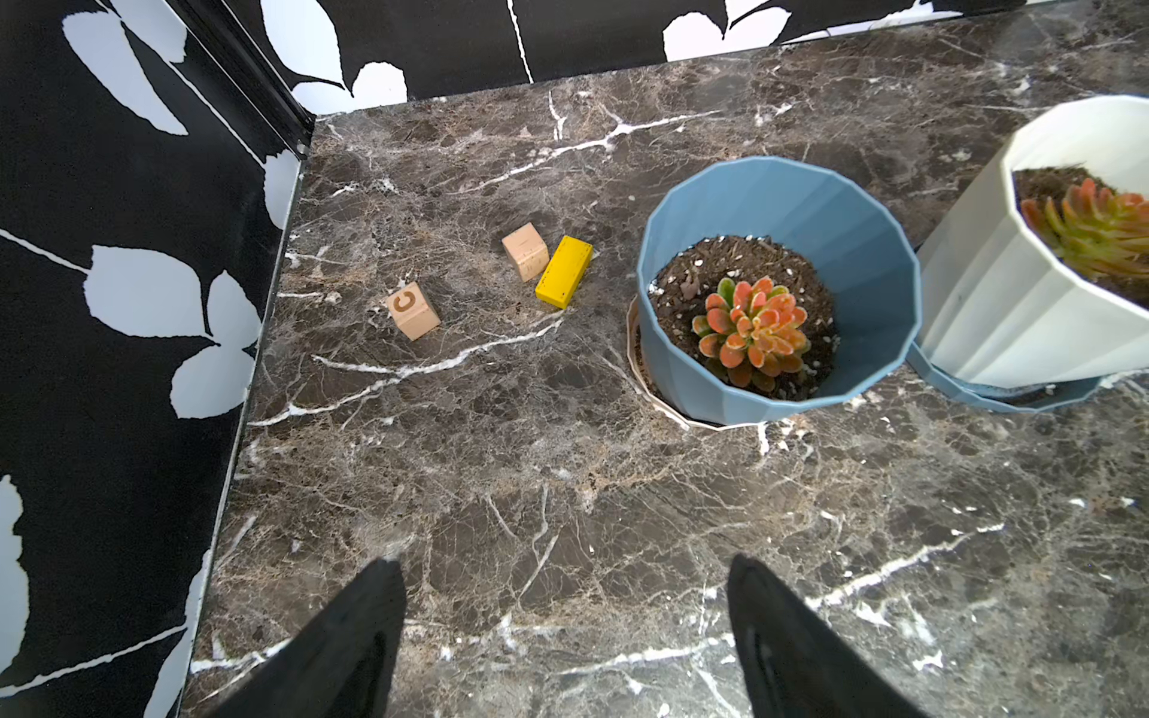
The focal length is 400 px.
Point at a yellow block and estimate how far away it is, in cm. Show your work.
Pixel: (564, 271)
Edge pixels: (548, 303), (581, 240)
Apparent size = √((581 − 548)² + (303 − 240)²) = 71 px
Actual size ≈ 6.2 cm
Depth = focal length × actual size ÷ apparent size = 400 × 6.2 ÷ 71 = 34.9 cm
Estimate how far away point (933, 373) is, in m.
0.288
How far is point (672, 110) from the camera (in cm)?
42.2
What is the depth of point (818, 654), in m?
0.067
